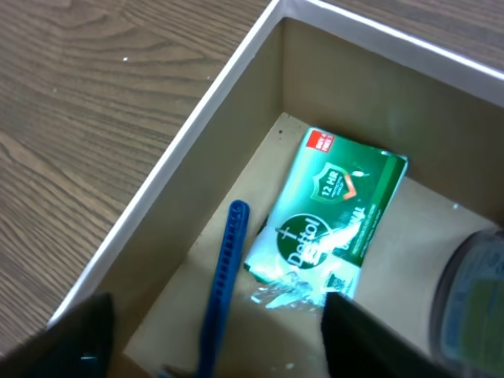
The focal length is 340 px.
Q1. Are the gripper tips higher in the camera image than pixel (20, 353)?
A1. Yes.

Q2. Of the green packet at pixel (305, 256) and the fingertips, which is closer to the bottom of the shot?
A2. The fingertips are closer to the bottom edge than the green packet at pixel (305, 256).

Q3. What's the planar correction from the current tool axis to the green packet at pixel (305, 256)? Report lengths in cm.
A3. Shift 4.6 centimetres right and 3.2 centimetres down.

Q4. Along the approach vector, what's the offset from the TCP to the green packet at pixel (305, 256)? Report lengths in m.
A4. About 0.070 metres, forward only.

